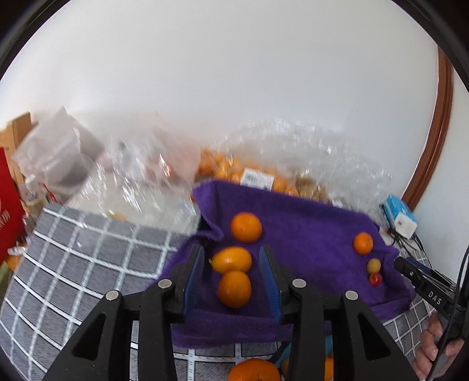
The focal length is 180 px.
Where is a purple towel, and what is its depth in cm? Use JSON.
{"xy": [310, 237], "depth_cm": 26.5}
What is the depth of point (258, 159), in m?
0.35
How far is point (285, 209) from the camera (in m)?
0.29
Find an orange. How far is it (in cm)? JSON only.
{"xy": [246, 228], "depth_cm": 22.0}
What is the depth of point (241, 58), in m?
0.29
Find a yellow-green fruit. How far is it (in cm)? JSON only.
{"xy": [373, 266], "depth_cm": 20.9}
